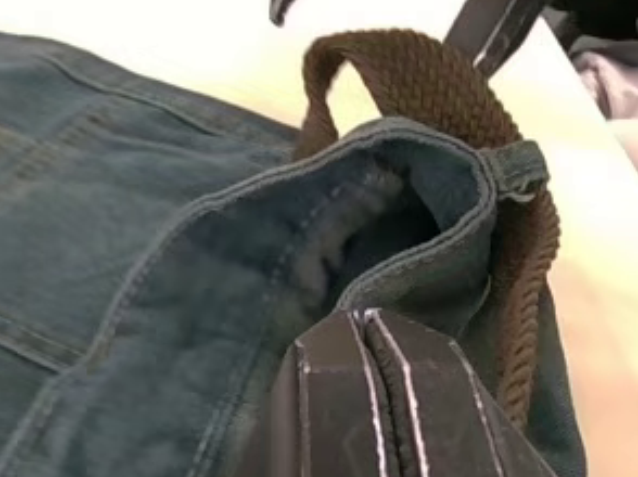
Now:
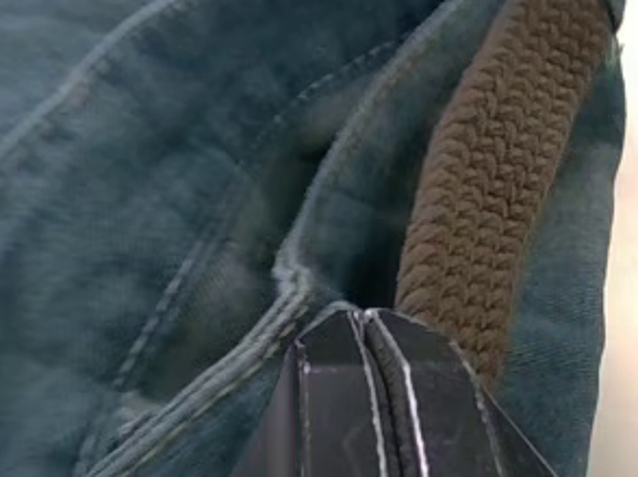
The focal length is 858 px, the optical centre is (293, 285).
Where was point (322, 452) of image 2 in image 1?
on the gripper
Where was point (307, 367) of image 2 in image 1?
on the gripper
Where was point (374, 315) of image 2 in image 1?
on the gripper
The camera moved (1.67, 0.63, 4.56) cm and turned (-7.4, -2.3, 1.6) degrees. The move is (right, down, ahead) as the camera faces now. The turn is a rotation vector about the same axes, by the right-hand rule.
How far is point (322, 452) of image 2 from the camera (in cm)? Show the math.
Match in image 1: it moves with the camera, so can't triangulate
Depth ≈ 6.6 cm
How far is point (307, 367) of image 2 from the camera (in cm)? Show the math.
Match in image 1: it moves with the camera, so can't triangulate
Depth ≈ 7.6 cm
